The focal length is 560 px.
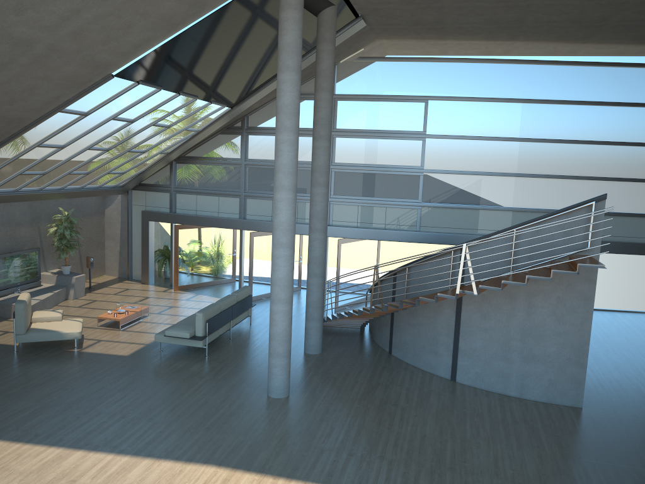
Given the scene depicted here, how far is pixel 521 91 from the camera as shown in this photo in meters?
14.1

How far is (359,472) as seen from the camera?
7.20 metres

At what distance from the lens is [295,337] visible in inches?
499

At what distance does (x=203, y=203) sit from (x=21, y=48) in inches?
361

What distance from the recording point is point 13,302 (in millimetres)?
13237

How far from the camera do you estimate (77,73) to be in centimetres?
878

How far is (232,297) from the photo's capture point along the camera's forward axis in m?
12.5

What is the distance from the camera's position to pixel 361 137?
1480cm

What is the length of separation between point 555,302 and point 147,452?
6.80 metres

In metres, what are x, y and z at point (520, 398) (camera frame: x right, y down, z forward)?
(3.47, 2.74, 9.79)

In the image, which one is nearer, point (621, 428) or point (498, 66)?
point (621, 428)

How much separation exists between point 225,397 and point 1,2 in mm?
6413

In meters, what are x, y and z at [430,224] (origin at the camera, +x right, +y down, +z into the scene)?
(2.86, -0.46, 14.79)

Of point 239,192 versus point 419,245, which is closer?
point 239,192

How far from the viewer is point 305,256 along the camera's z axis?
78.0 ft

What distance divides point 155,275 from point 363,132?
8.77 m

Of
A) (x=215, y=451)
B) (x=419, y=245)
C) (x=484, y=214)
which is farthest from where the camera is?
(x=419, y=245)

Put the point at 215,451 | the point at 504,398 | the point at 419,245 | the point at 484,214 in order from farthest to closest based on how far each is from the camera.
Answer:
the point at 419,245 → the point at 484,214 → the point at 504,398 → the point at 215,451

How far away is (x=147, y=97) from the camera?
10.9m

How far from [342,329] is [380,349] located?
1.59 meters

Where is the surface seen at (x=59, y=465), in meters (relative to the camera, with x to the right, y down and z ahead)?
(-3.33, 2.82, 7.07)

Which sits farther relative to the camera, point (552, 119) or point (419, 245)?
point (419, 245)

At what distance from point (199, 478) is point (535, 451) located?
467 centimetres
